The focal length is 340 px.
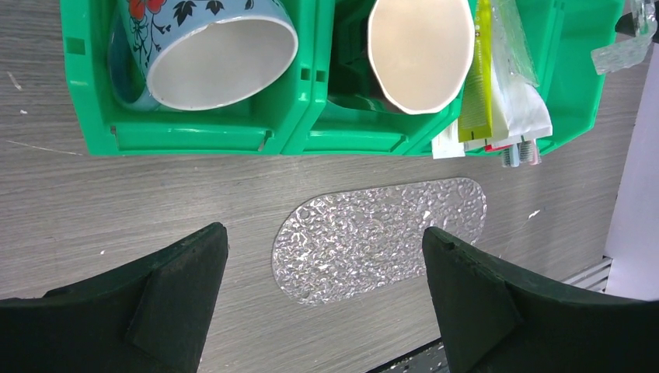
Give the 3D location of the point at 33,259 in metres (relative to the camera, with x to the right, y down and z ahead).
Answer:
(-0.197, 0.047, 0.220)

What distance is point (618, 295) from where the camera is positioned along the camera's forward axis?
71.0 centimetres

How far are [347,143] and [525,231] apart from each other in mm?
389

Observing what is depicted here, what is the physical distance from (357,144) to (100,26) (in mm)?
184

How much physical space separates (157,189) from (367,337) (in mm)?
286

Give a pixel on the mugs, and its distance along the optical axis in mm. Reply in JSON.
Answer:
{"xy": [225, 54], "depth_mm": 200}

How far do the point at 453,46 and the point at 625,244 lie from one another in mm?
738

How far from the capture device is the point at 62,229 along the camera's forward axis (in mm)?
224

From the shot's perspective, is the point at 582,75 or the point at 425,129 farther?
the point at 582,75

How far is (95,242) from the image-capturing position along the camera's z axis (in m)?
0.236

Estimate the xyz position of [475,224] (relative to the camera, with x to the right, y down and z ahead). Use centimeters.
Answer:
(19.5, 4.7, 44.4)

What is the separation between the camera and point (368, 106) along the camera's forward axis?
0.227 meters

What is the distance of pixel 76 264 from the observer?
23.3cm

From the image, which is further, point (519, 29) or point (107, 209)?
point (519, 29)

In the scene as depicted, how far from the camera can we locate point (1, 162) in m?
0.202

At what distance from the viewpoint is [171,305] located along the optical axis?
0.312ft

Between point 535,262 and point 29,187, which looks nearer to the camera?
point 29,187

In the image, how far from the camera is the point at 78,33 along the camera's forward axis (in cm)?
14.6
